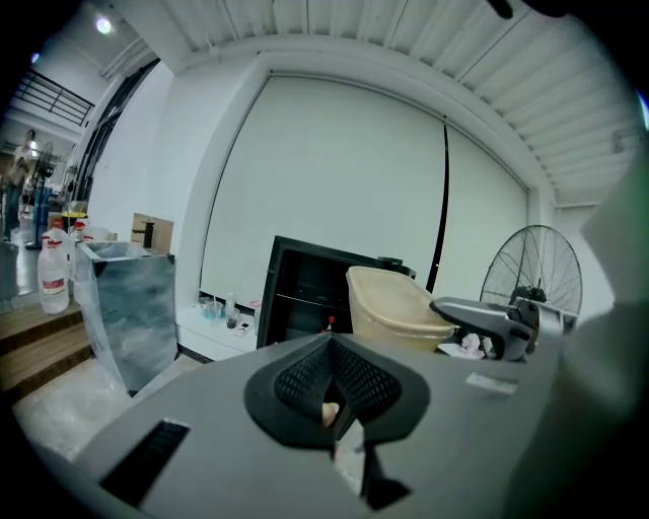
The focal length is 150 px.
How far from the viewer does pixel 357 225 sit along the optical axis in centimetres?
101.2

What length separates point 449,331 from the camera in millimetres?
116

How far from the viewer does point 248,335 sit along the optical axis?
2.953ft

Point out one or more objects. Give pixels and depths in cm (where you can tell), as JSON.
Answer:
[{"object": "fridge", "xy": [303, 295], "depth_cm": 51.9}, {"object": "container", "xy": [390, 303]}]

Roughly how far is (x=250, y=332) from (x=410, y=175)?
1638 mm

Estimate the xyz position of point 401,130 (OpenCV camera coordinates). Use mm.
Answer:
(635, -1088, 986)

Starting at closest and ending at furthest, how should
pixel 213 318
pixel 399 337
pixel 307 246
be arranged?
1. pixel 399 337
2. pixel 307 246
3. pixel 213 318

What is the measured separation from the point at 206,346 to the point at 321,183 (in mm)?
1415

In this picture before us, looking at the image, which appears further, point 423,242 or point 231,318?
point 423,242

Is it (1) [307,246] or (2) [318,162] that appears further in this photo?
(2) [318,162]

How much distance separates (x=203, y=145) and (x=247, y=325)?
1306 millimetres

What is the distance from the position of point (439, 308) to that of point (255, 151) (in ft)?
4.39

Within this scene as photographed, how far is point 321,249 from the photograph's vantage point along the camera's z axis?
0.45 m

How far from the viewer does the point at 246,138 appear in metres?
0.93

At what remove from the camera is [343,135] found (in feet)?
3.16

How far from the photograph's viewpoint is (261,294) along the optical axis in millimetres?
1006

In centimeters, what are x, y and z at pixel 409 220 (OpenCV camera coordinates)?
(61.7, -28.5, 103.3)

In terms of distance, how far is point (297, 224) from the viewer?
3.244ft
